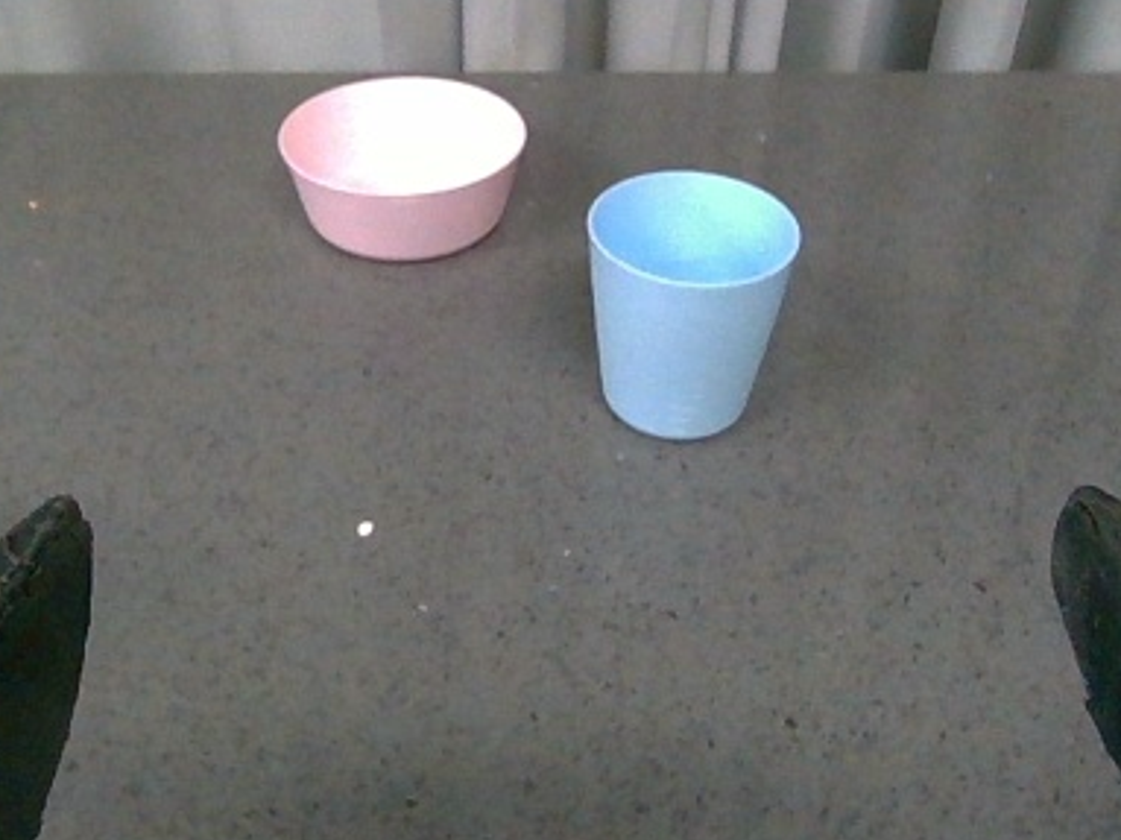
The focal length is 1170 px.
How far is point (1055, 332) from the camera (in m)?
0.521
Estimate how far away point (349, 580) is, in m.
0.397
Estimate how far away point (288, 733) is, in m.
0.347
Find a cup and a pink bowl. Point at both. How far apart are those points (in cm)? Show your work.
Cup: at (689, 247), depth ~ 47.3 cm
Pink bowl: at (402, 162), depth ~ 63.9 cm
Offset in the image plane ~ 13.5 cm
Depth offset = 63.9 - 47.3 = 16.6 cm
Straight-line distance = sqrt(offset in the image plane**2 + depth offset**2) = sqrt(13.5**2 + 16.6**2) = 21.4 cm
